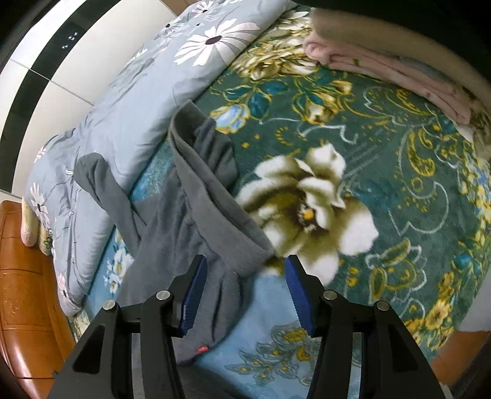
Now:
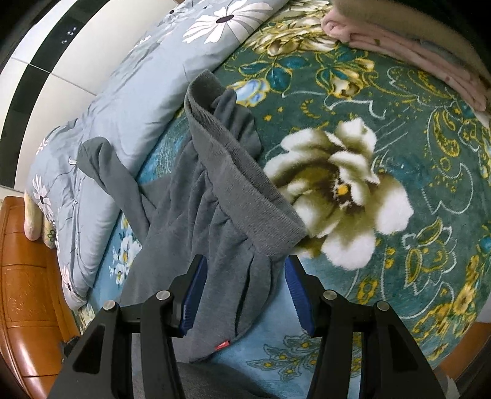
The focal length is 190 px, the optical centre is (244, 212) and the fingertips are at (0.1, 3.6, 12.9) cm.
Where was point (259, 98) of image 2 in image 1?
[239, 124]
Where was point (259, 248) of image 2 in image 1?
[229, 266]
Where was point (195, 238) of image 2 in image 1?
[178, 255]
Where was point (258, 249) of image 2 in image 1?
[228, 267]
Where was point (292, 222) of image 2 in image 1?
[257, 246]
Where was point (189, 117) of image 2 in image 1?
[172, 147]
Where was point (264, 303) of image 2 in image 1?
[236, 313]
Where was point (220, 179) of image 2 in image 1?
[197, 206]
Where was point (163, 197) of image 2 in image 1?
[152, 216]
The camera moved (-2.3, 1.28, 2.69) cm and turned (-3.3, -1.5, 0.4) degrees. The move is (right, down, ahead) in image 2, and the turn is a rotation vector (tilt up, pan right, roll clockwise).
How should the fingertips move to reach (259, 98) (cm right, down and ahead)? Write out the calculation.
Same point in image 1: (239, 124)
Lens distortion: too large to triangulate
Depth ≈ 23.6 cm
Right of the camera ≈ 2.2 cm
Down from the camera ≈ -16.4 cm
Offset = (right, down, depth) − fingertips = (2.2, -16.4, 23.6) − (0.1, 3.6, 12.9) = (2.1, -20.0, 10.7) cm
Would closing now pinch that exact spot? no
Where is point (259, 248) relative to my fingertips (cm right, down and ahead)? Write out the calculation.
Same point in image 1: (229, 266)
Lens distortion: small
With the camera's turn undone = (229, 266) rotated by (3.3, 1.5, -0.4) degrees = (235, 254)
Parallax in x = 235 − 259 = -24 px
Pixels from centre = 235 − 244 = -9 px
Depth = (focal length × move right − pixels from centre × move ahead) ÷ parallax = (190 × (-2.3) − (-9) × 2.69) ÷ (-24) = (-437 − (-24.21)) ÷ (-24) = -412.79 ÷ (-24) = 17.2 cm
Right of the camera = (x − centre x) × depth ÷ focal length = (259 − 244) × 17.2 ÷ 190 = 1.4 cm
Down from the camera = (y − centre y) × depth ÷ focal length = (248 − 212) × 17.2 ÷ 190 = 3.3 cm
Offset = (right, down, depth) − fingertips = (1.4, 3.3, 17.2) − (0.1, 3.6, 12.9) = (1.3, -0.3, 4.3) cm
Would closing now pinch that exact spot? no
